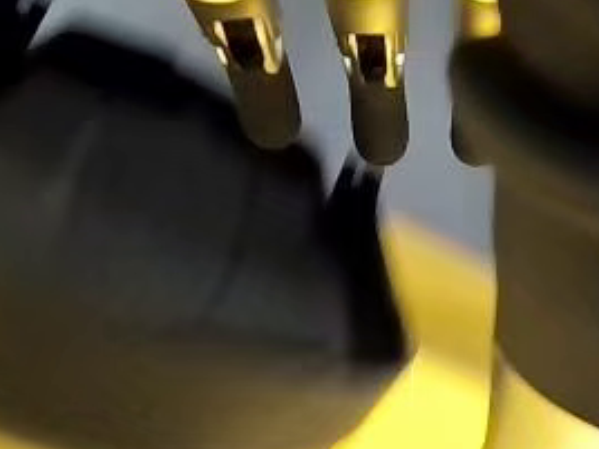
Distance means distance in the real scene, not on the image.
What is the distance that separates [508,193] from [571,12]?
0.019 meters

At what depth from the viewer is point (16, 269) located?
16.1 cm

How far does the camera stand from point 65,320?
147 millimetres

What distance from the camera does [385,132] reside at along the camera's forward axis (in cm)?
17.6

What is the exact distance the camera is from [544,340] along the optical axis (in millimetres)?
66

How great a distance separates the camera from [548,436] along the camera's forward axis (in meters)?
0.069

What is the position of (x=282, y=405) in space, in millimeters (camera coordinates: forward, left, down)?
(159, 4, 42)

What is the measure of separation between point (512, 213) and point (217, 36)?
0.356ft

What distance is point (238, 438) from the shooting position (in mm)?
160

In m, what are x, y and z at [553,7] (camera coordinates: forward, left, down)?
(0.053, -0.020, -0.017)

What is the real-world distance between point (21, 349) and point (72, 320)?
0.039 feet

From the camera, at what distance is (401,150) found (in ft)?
0.596

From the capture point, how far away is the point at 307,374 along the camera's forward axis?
15.9 centimetres

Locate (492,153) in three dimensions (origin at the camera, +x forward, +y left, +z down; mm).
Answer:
(63, -18, -7)

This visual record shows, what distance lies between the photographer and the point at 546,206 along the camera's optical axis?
59 millimetres
